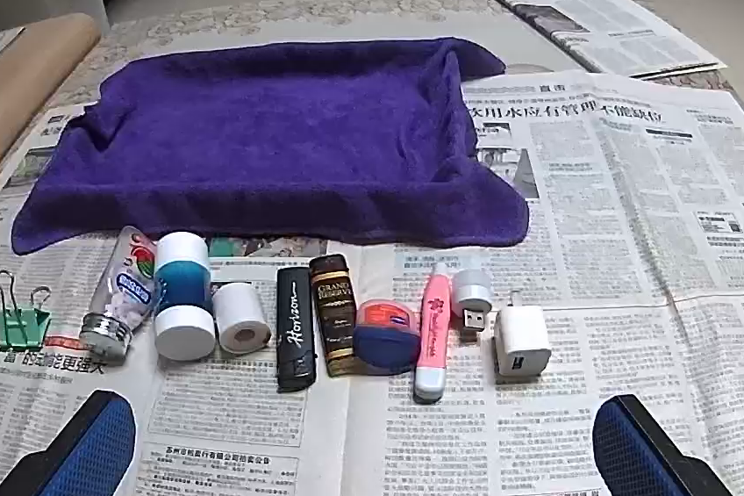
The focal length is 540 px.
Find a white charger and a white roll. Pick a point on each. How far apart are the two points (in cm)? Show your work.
White charger: at (521, 330), depth ≈ 26.8 cm
White roll: at (244, 330), depth ≈ 28.8 cm
Offset across the image ≈ 14.6 cm
Depth offset = 28.8 - 26.8 = 2.0 cm
Straight-line distance = sqrt(offset across the image^2 + depth offset^2) = sqrt(14.6^2 + 2.0^2) = 14.7 cm
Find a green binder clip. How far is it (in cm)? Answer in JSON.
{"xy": [19, 326], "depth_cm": 31.1}
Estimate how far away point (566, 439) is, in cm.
25.0
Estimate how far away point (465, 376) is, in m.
0.282
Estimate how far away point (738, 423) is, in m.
0.235
